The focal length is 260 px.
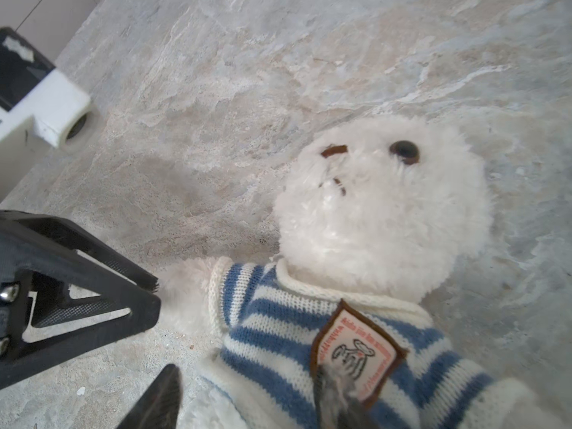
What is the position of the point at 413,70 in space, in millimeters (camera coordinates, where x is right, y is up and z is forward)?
(123, 133, 294)

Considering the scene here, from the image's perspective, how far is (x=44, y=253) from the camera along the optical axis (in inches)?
3.59

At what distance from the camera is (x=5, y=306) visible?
84 mm

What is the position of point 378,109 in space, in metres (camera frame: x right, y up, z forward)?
(0.087, 0.095, 0.281)

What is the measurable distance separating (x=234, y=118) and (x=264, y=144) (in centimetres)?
5.7

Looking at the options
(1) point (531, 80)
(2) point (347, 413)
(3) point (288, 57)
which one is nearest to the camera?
(2) point (347, 413)

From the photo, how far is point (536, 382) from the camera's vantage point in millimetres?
183

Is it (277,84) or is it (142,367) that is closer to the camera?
(142,367)

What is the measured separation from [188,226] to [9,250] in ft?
0.571

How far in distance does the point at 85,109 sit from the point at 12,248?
75 mm

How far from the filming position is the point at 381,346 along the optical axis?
113 millimetres

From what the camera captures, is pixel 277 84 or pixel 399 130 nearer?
pixel 399 130

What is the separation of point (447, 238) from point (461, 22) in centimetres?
26.4

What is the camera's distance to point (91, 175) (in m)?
0.306

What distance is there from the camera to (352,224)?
0.136 meters

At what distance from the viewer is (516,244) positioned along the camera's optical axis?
21.7cm

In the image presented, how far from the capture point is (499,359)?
0.189m

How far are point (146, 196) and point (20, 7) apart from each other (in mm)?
483

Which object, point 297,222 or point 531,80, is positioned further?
point 531,80

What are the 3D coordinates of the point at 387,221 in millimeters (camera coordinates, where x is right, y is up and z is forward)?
(49, -4, 139)

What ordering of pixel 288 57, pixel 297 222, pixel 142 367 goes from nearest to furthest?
pixel 297 222 → pixel 142 367 → pixel 288 57

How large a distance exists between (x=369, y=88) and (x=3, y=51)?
0.947 feet

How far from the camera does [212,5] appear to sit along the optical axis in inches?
15.85
